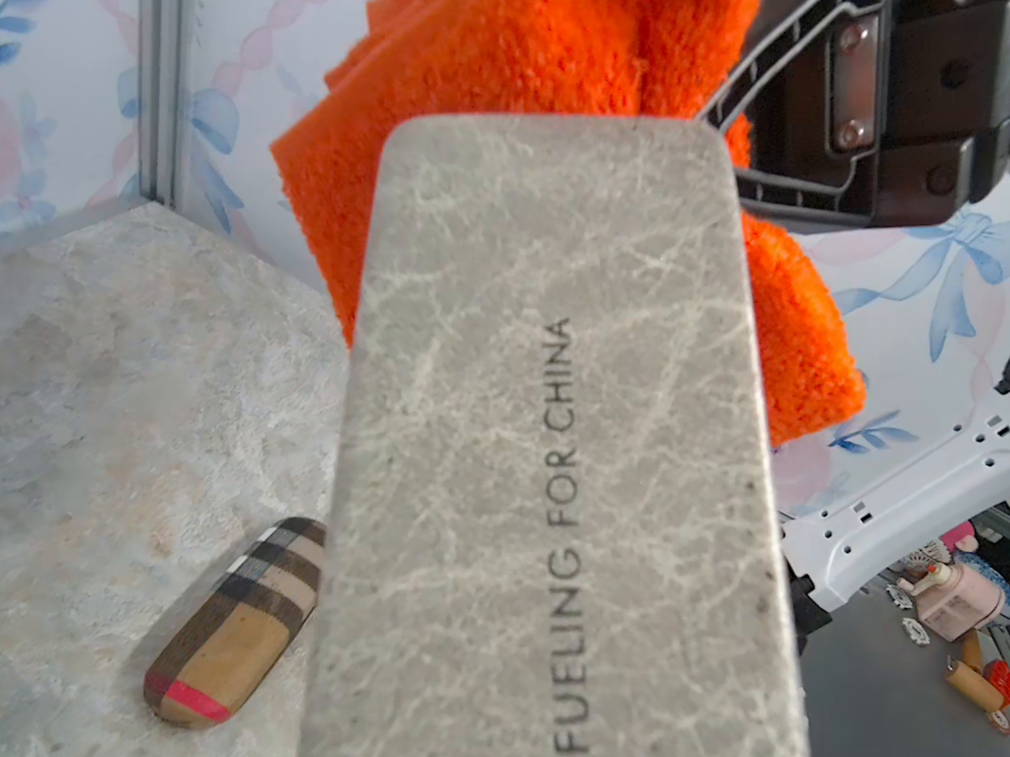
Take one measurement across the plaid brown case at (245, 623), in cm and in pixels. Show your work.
Physical span ≈ 5.9 cm
Edges: (211, 595), (281, 653)
Span in pixels = sqrt((281 - 211)^2 + (653 - 595)^2) = 91 px
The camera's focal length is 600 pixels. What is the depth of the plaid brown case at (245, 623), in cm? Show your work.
Distance from the camera = focal length * physical span / span in pixels = 600 * 5.9 / 91 = 38.9 cm
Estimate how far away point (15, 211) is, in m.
0.589
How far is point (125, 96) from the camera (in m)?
0.654
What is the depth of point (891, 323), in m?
0.684
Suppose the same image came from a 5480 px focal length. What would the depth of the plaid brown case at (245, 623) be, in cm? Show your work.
Distance from the camera = focal length * physical span / span in pixels = 5480 * 5.9 / 91 = 355.3 cm
